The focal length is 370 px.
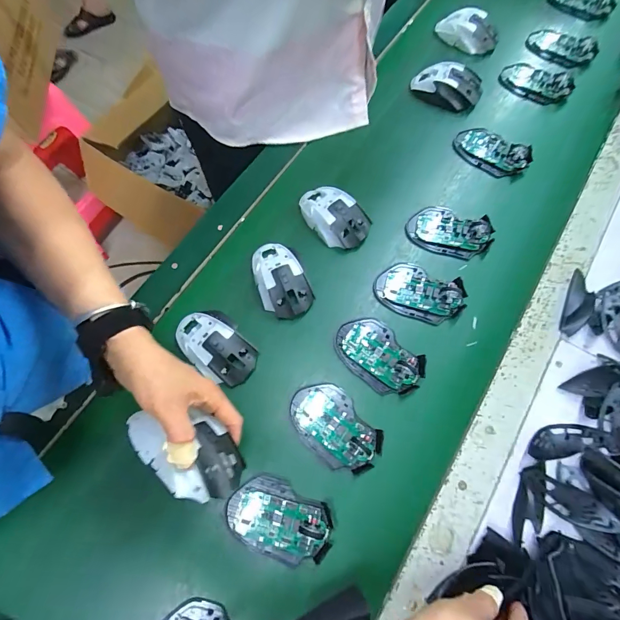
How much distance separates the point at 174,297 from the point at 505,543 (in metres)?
0.48

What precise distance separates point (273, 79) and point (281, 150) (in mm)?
99

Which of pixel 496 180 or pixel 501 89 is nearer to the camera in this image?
pixel 496 180

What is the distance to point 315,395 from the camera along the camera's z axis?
445mm

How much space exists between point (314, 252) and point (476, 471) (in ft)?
1.14

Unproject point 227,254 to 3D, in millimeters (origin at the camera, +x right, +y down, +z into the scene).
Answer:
(-136, -91, 601)

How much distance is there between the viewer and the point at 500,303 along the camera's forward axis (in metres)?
0.49

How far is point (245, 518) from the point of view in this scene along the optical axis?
395mm

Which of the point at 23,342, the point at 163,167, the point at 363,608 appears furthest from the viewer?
the point at 163,167

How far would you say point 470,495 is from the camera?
1.328ft

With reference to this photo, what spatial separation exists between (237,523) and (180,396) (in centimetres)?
18.4

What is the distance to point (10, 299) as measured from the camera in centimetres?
33.4

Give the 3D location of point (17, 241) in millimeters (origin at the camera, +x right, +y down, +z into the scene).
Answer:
(-243, -57, 305)

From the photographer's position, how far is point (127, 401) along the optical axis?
52.3 cm

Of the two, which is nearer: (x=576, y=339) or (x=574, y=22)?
(x=576, y=339)

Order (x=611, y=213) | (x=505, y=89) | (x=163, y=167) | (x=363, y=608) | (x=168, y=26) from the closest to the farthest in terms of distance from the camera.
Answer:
1. (x=363, y=608)
2. (x=168, y=26)
3. (x=611, y=213)
4. (x=505, y=89)
5. (x=163, y=167)

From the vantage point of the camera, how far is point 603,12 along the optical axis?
695 millimetres

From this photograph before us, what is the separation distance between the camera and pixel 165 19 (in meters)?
0.45

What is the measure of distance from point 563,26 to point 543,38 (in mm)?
46

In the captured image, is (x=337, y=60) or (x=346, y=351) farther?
(x=337, y=60)

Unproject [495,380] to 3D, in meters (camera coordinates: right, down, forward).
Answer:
(0.229, 0.087, 0.451)

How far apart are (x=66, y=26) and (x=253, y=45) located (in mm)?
2068

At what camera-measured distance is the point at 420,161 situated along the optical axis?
613mm
